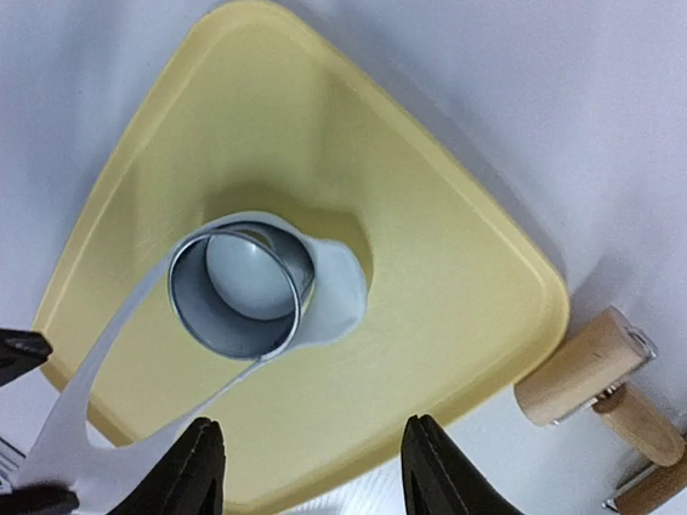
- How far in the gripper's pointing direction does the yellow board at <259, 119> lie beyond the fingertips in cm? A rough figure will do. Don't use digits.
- twelve centimetres
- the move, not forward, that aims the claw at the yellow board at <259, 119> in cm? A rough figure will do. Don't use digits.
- left: three centimetres, up: five centimetres
